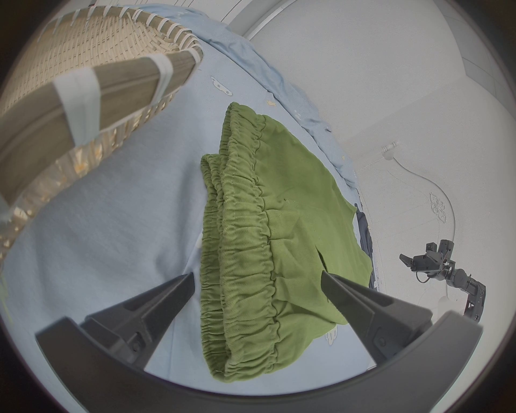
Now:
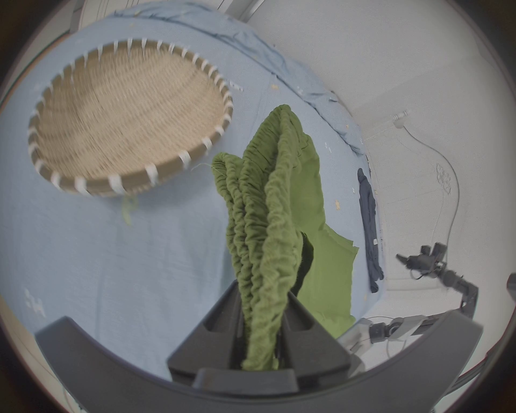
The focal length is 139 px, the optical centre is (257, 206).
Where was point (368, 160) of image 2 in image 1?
[359, 194]
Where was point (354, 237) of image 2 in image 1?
hidden
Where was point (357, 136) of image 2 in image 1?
[351, 169]
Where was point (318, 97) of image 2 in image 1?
[316, 125]
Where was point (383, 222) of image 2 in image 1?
[378, 259]
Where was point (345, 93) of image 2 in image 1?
[334, 127]
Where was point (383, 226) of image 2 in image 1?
[378, 263]
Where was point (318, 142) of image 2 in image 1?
hidden
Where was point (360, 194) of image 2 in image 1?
[360, 234]
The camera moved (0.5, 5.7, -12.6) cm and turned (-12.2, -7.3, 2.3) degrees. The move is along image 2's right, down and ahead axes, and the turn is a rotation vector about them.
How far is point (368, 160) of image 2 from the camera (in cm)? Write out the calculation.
Match in image 1: (359, 194)
Lens distortion: too large to triangulate
Estimated depth ≈ 95.8 cm
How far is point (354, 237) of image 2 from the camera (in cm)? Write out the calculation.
Match in image 1: hidden, so can't triangulate
Estimated depth ≈ 45.7 cm
